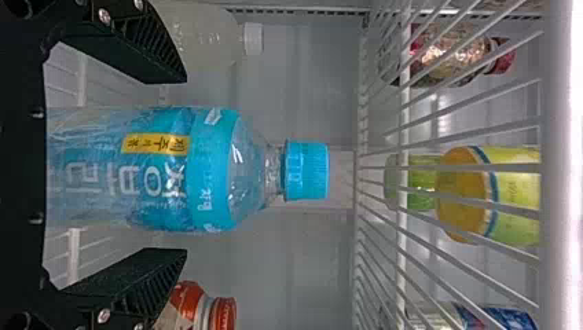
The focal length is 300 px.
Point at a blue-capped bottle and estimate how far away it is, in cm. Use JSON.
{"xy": [171, 168], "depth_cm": 12.7}
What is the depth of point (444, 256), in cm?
17.3
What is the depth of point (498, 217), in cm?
14.4
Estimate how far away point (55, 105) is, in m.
0.24
